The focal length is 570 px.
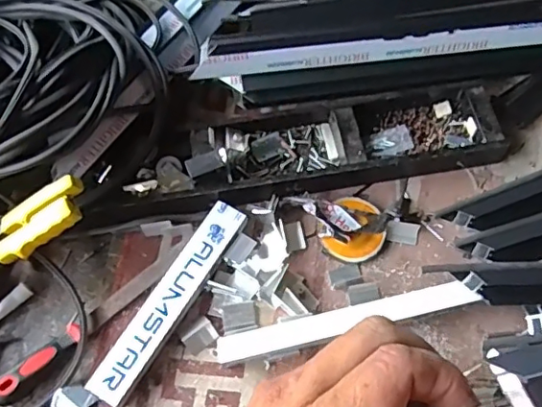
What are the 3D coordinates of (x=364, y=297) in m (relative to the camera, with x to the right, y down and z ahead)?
(0.103, 0.103, 0.625)

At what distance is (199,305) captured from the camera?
0.639 metres

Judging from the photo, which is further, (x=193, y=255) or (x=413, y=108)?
(x=413, y=108)

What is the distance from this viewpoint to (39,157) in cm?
61.2

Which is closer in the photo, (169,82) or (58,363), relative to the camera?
(58,363)

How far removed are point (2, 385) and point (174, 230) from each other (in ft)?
0.766

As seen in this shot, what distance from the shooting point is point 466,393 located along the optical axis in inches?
8.50

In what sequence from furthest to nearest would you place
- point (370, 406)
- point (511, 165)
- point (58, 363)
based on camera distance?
point (511, 165) → point (58, 363) → point (370, 406)

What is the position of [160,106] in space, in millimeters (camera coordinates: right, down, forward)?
(-131, -116, 688)

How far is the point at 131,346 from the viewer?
599 mm

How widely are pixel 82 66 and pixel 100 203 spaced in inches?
6.15

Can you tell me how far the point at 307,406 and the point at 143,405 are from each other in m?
0.441

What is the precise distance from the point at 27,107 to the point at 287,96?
30.5 centimetres

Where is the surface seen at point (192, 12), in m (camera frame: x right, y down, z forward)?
(-0.103, -0.251, 0.757)

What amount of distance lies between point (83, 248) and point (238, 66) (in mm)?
284

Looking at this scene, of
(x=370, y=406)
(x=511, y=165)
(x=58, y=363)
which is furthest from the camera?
(x=511, y=165)

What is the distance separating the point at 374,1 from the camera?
73.3 centimetres

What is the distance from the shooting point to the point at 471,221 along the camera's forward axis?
656mm

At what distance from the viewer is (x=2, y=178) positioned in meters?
0.613

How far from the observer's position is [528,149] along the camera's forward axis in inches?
27.79

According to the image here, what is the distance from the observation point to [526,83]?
2.451ft

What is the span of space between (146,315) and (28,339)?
13.6 centimetres

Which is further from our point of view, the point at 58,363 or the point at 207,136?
the point at 207,136
